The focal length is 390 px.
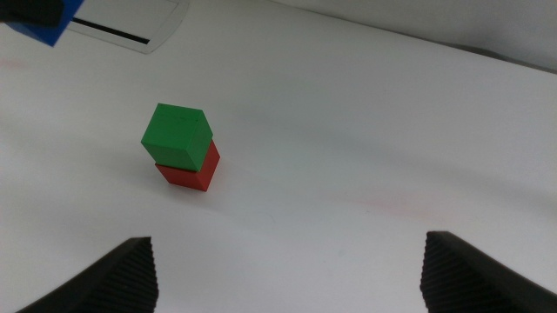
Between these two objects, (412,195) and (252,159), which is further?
(252,159)

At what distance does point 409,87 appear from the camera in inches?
20.53

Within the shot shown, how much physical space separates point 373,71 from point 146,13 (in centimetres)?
36.4

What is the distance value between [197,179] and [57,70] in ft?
1.00

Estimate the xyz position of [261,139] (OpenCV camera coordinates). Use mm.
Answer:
(-14, -24, 500)

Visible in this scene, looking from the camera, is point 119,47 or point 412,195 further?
point 119,47

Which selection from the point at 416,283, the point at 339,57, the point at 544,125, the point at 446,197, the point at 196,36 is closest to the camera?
the point at 416,283

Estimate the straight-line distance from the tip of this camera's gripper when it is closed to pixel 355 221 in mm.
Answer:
332

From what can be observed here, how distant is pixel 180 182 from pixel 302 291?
7.38 inches

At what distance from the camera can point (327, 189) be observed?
0.46 m

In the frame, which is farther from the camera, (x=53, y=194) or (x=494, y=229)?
(x=53, y=194)

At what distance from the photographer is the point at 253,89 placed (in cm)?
54.0

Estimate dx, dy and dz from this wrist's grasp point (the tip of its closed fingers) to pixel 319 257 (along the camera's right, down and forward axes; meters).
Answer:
(0.043, 0.074, 0.302)

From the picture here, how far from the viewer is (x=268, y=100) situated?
1.739 feet

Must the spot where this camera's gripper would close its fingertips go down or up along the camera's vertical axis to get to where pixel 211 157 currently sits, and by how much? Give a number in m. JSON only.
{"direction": "up", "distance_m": 0.033}

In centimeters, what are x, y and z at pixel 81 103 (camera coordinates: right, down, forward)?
(-26.3, -7.5, 54.4)

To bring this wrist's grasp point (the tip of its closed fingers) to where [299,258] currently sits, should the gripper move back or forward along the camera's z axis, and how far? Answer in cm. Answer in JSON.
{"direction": "forward", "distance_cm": 30.4}

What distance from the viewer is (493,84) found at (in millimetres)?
512

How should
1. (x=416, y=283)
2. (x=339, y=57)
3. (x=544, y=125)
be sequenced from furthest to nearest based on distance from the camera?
(x=339, y=57) > (x=544, y=125) > (x=416, y=283)

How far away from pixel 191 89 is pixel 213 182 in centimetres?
15.1

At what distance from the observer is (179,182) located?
1.533 feet

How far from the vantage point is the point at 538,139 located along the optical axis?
0.47 m

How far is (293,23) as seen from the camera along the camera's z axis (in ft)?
1.95

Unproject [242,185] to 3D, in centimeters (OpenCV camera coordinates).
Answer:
(-3.6, 3.3, 47.0)

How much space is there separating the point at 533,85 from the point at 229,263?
0.44 meters

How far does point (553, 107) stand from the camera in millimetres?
489

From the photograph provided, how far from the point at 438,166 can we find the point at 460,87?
0.410ft
